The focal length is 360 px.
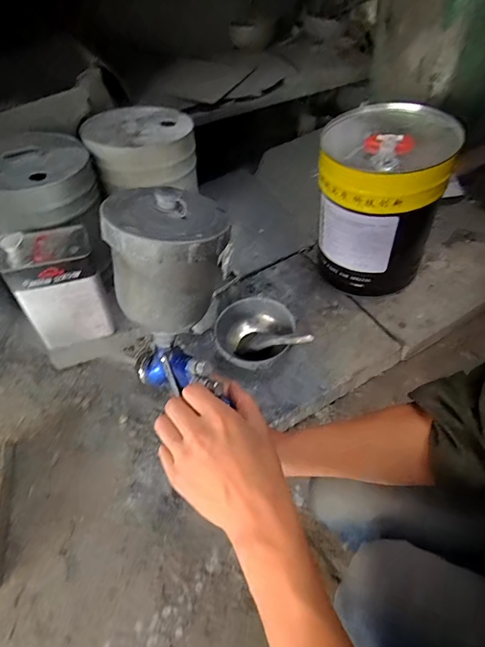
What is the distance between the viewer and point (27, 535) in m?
0.683

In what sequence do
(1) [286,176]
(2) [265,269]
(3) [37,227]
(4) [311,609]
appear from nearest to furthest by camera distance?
(4) [311,609]
(3) [37,227]
(2) [265,269]
(1) [286,176]

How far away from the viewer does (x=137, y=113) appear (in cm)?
92.0

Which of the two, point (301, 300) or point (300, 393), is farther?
point (301, 300)

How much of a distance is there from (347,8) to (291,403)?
128.5 cm

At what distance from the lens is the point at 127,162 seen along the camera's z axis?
790 millimetres

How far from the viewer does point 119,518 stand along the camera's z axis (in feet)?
2.313

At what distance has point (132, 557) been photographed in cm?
66.5

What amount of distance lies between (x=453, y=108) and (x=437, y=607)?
1.279 meters

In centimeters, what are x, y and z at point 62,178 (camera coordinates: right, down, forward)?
(-37.1, -29.9, 74.8)

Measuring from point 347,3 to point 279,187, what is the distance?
2.051 feet

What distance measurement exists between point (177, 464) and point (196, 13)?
130.0cm

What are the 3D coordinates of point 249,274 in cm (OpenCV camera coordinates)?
(2.0, -13.5, 100.8)

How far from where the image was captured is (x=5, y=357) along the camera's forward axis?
2.895ft

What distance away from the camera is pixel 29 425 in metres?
0.837

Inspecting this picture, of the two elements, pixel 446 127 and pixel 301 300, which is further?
pixel 301 300

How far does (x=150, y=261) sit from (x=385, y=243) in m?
0.626

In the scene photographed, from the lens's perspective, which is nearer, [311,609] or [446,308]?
[311,609]

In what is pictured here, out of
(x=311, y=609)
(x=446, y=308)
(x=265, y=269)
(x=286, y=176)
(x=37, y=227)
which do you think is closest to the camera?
(x=311, y=609)

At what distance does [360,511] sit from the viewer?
384 millimetres

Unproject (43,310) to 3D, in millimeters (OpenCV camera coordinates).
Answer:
(-418, -28, 764)

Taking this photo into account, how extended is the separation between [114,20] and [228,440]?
1.234 meters

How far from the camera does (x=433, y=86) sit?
0.953 meters
